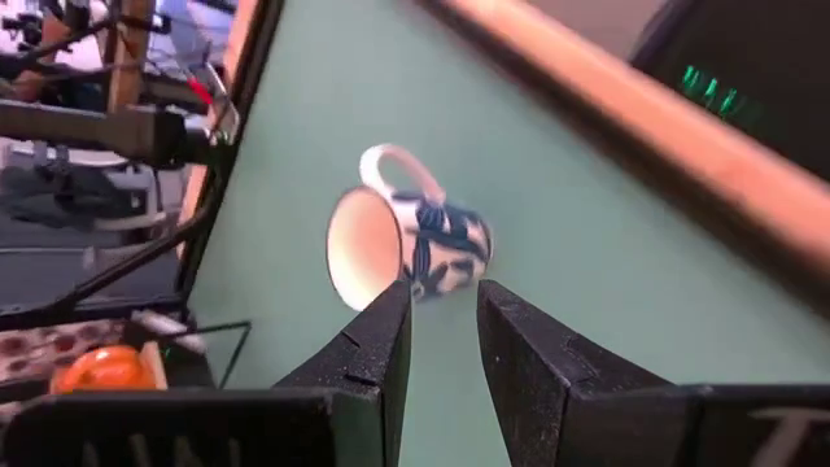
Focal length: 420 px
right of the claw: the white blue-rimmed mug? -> no
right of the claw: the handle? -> no
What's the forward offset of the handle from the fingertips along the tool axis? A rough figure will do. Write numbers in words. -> twenty centimetres
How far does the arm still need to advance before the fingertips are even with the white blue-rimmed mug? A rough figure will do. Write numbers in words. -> fourteen centimetres
